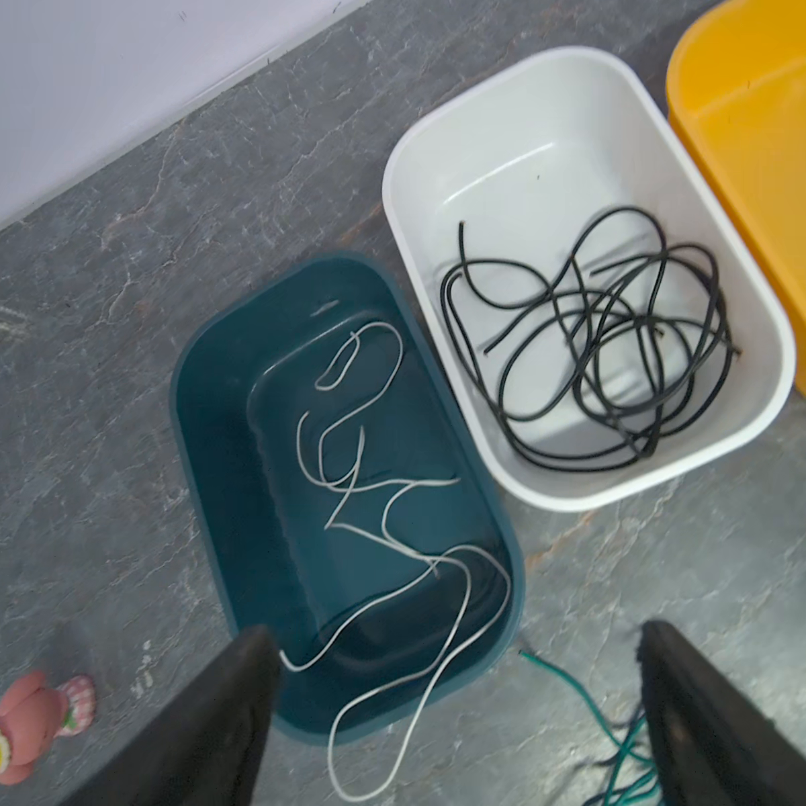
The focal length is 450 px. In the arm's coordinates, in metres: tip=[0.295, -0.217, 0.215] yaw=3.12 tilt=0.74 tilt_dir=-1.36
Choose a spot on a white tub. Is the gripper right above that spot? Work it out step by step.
White tub: at (563, 62)
Spot straight below the gripper: (503, 577)
Gap right in the image ≈ 0.048 m
Gap up in the image ≈ 0.282 m
Image right, in the arm's axes = (cos(yaw), sin(yaw)) = (cos(3.12), sin(3.12)) = (-1.000, 0.022)
Image up, in the arm's axes = (-sin(yaw), cos(yaw)) = (-0.022, -1.000)
Move = gap right * image right + gap up * image up = 0.048 * (-1.000, 0.022) + 0.282 * (-0.022, -1.000) = (-0.054, -0.281) m
New position = tip + move = (0.295, -0.217) + (-0.054, -0.281) = (0.241, -0.498) m
Distance to move = sqrt((-0.054)^2 + (-0.281)^2) = 0.286 m
Lined up (within 0.02 m)? 0.286 >= 0.02, so no
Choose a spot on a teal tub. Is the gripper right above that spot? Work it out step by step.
Teal tub: at (213, 432)
Spot straight below the gripper: (503, 577)
Gap right in the image ≈ -0.195 m
Gap up in the image ≈ 0.083 m
Image right, in the arm's axes = (cos(yaw), sin(yaw)) = (cos(3.12), sin(3.12)) = (-1.000, 0.022)
Image up, in the arm's axes = (-sin(yaw), cos(yaw)) = (-0.022, -1.000)
Move = gap right * image right + gap up * image up = -0.195 * (-1.000, 0.022) + 0.083 * (-0.022, -1.000) = (0.193, -0.087) m
New position = tip + move = (0.295, -0.217) + (0.193, -0.087) = (0.488, -0.304) m
Distance to move = sqrt(0.193^2 + (-0.087)^2) = 0.212 m
Lined up (within 0.02 m)? 0.212 >= 0.02, so no
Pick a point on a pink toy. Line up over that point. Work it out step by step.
Pink toy: at (25, 726)
Spot straight below the gripper: (503, 577)
Gap right in the image ≈ -0.312 m
Gap up in the image ≈ -0.091 m
Image right, in the arm's axes = (cos(yaw), sin(yaw)) = (cos(3.12), sin(3.12)) = (-1.000, 0.022)
Image up, in the arm's axes = (-sin(yaw), cos(yaw)) = (-0.022, -1.000)
Move = gap right * image right + gap up * image up = -0.312 * (-1.000, 0.022) + (-0.091) * (-0.022, -1.000) = (0.314, 0.084) m
New position = tip + move = (0.295, -0.217) + (0.314, 0.084) = (0.609, -0.133) m
Distance to move = sqrt(0.314^2 + 0.084^2) = 0.325 m
Lined up to begin with (within 0.02 m)? 0.325 >= 0.02, so no
